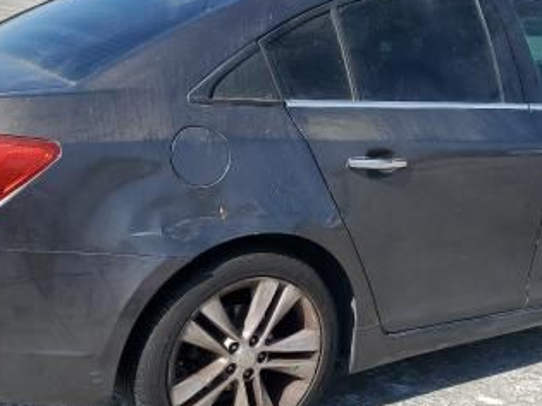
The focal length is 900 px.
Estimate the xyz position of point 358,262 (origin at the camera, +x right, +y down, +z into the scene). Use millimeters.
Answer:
(296, 200, 3015)

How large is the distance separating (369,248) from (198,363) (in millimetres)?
678

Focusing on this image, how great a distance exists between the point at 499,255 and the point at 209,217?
123 centimetres

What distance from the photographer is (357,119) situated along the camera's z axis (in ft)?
9.81

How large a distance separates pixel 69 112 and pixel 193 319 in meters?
0.73

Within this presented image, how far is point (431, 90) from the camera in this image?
125 inches

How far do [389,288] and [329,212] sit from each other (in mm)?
416

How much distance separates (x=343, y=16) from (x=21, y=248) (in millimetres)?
1316

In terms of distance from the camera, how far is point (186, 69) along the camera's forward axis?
279 cm

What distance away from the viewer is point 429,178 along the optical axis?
3.09m

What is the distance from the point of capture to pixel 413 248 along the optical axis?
3131 millimetres

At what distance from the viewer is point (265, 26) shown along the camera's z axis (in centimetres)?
293

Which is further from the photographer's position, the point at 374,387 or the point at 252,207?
the point at 374,387

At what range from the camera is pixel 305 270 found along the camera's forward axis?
2933 millimetres

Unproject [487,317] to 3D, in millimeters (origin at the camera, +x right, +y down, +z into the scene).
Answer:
(836, 442, 3417)

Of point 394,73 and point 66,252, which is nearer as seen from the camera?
point 66,252

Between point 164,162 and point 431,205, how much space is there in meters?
0.99

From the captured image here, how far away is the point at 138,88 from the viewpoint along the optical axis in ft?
8.91

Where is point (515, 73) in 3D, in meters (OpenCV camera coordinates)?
(0.93, -0.50, 3.37)

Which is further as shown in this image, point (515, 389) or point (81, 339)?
point (515, 389)

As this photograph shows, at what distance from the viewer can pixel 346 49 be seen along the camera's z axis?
3057 mm
